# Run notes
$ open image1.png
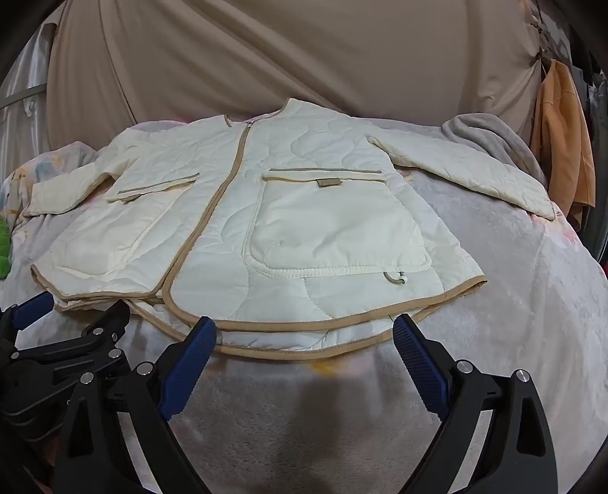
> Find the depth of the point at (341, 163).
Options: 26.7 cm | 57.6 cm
26.7 cm
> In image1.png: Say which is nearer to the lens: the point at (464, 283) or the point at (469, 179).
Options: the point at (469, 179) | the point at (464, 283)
the point at (464, 283)
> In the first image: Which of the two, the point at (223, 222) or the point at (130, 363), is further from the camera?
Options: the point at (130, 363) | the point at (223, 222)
the point at (223, 222)
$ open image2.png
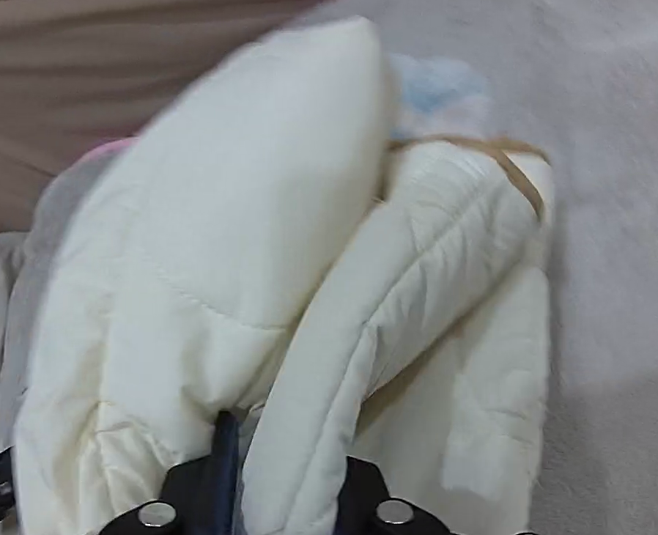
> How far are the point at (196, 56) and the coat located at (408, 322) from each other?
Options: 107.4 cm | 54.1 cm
54.1 cm
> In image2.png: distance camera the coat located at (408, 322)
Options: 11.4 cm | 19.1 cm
11.4 cm
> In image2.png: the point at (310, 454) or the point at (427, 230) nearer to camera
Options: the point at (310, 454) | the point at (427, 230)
the point at (310, 454)
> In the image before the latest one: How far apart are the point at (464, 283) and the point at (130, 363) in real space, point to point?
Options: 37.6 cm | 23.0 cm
23.0 cm
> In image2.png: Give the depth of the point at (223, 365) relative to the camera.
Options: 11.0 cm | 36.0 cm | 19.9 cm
11.0 cm
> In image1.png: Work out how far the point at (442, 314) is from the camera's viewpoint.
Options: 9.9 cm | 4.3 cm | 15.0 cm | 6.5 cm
15.0 cm
